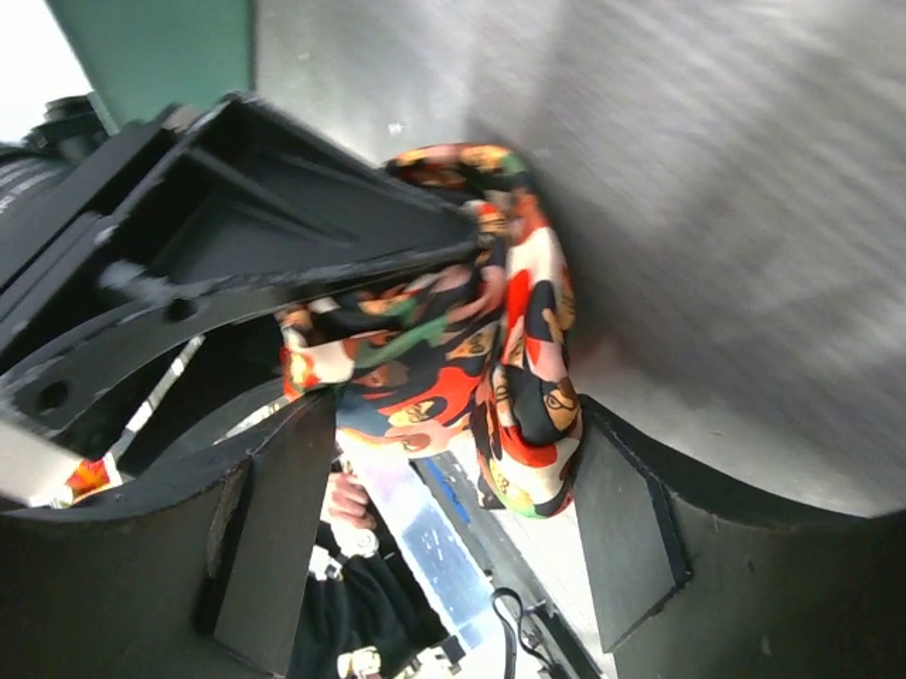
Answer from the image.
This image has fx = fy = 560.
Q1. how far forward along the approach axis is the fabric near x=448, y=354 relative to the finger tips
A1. approximately 0.009 metres

